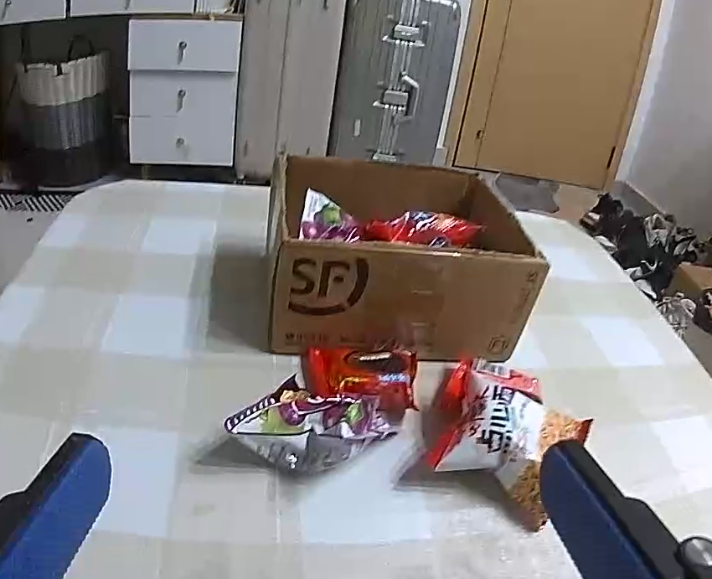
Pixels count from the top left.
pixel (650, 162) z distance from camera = 278cm
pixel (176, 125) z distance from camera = 184cm
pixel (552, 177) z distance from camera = 287cm
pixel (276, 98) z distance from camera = 184cm
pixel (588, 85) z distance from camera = 259cm
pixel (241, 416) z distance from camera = 34cm
